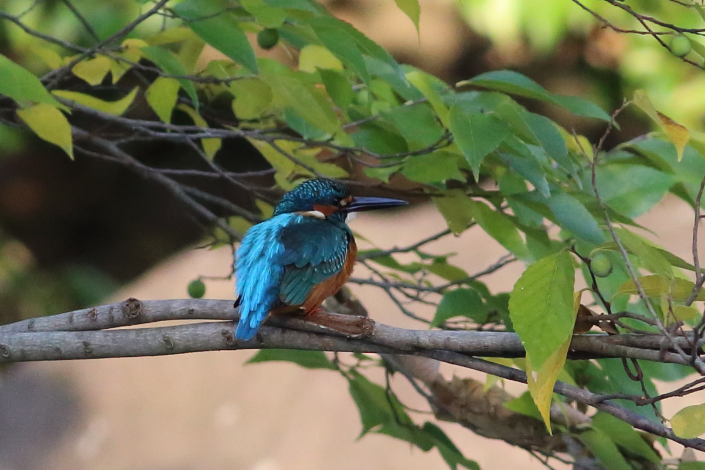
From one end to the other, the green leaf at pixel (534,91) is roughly 7.5 centimetres.
